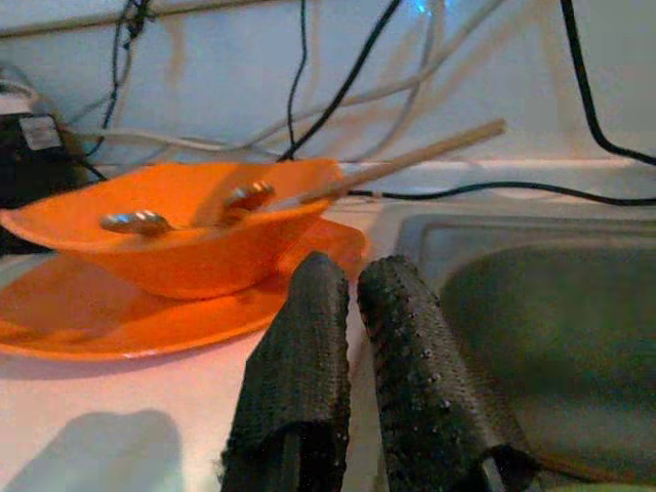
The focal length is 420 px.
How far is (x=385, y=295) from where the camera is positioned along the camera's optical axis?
0.083m

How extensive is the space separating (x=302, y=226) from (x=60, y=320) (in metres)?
0.141

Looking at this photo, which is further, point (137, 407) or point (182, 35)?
point (182, 35)

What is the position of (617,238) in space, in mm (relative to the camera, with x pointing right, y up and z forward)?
(213, 2, 300)

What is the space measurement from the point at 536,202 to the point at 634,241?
0.301 feet

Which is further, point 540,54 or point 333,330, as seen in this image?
point 540,54

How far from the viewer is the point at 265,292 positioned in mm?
239

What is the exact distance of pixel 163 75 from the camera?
444 millimetres

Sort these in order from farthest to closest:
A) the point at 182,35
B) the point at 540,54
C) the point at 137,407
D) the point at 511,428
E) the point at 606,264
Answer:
the point at 182,35 > the point at 540,54 > the point at 606,264 > the point at 137,407 > the point at 511,428

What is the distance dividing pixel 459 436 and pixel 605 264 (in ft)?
1.001

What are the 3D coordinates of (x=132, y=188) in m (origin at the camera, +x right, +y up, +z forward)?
(-0.147, 0.039, 0.305)

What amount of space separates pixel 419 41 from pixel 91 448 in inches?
14.27

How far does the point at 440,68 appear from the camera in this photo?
1.172ft

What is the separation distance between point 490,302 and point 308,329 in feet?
0.798

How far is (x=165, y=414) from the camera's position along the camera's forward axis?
0.533 ft

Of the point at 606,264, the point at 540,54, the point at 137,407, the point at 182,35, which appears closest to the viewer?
the point at 137,407

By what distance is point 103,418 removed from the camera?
0.162 metres

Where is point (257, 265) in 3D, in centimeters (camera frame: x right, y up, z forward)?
(-3.9, -1.4, 22.2)

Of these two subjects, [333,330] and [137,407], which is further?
[137,407]

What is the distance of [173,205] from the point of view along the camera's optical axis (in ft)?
1.028

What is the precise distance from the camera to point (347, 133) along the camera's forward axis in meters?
0.412

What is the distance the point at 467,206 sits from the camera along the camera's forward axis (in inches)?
14.96

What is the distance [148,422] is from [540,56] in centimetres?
37.8
